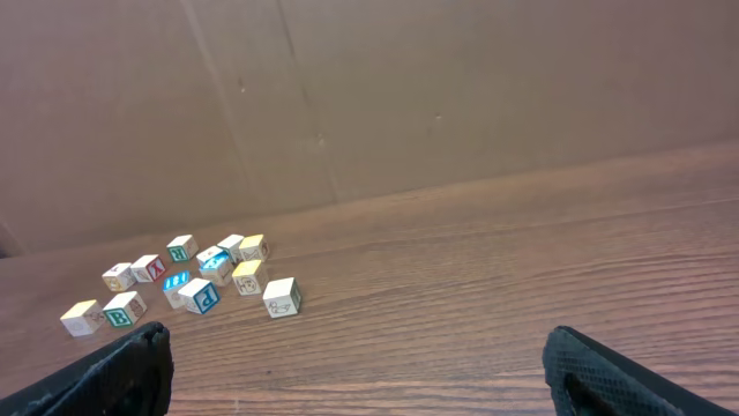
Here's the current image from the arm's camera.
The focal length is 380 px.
Operator: If this photo were printed on thin paper, held up to a light and viewed from the back, on which side would the blue cube at (199, 297) be: right or left?
Robot: right
Operator: Which way should the blue cube at (199, 297) slide to get closer to the centre of the photo, right or left?
Robot: right
Operator: Sharing only one half of the picture, left or right, which half would mostly show the green-letter cube at (119, 311)?
Robot: left
